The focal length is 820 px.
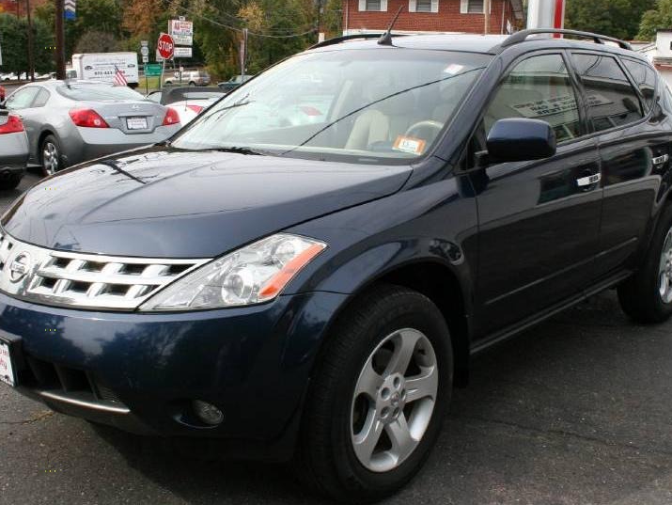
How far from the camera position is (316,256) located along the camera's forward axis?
8.62ft

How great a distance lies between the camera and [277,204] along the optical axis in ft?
9.00

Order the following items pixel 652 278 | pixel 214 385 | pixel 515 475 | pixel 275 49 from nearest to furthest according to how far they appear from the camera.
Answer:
1. pixel 214 385
2. pixel 515 475
3. pixel 652 278
4. pixel 275 49

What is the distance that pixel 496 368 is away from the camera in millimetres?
4424

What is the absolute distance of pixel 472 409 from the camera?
3.85m

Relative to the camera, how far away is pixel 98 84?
1240 cm

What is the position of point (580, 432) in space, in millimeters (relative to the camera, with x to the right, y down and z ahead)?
(1071, 785, 3623)

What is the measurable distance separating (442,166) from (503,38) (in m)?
1.11

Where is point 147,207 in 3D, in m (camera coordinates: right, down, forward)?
(-0.64, -0.15, 2.79)

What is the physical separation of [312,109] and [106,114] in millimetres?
7971

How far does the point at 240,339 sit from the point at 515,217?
1543mm

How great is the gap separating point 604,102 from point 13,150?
25.0 ft

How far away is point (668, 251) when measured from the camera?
512 centimetres

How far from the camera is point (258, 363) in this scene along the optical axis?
2.51 metres

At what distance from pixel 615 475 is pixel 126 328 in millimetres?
1968

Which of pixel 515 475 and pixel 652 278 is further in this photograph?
pixel 652 278

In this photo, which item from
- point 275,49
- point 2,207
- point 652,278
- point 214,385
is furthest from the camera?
point 275,49

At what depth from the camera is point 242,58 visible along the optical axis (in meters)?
43.7

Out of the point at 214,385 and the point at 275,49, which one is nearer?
the point at 214,385

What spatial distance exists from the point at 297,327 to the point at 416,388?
2.25 feet

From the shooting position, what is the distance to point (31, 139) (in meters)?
11.8

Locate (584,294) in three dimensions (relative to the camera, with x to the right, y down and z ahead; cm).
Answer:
(129, 22, 425)

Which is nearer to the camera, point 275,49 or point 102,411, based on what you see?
point 102,411
